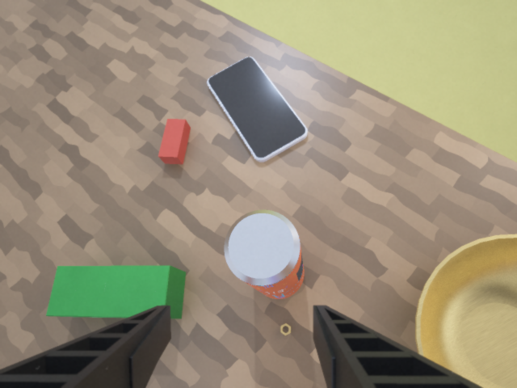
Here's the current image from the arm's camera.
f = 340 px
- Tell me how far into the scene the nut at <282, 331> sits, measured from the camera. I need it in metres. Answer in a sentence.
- It's roughly 0.326 meters from the lens.
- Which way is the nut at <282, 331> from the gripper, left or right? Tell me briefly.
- Right.
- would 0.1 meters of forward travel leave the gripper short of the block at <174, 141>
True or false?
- true
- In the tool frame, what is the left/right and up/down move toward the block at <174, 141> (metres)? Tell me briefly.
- 0.101 meters left and 0.096 meters up, roughly.
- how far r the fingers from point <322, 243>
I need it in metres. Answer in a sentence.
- I estimate 0.238 meters.
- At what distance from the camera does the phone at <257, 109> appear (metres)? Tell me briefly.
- Close to 0.420 meters.
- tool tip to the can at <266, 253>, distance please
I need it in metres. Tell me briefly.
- Estimated at 0.097 meters.
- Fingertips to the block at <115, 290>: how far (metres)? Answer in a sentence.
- Distance is 0.237 meters.
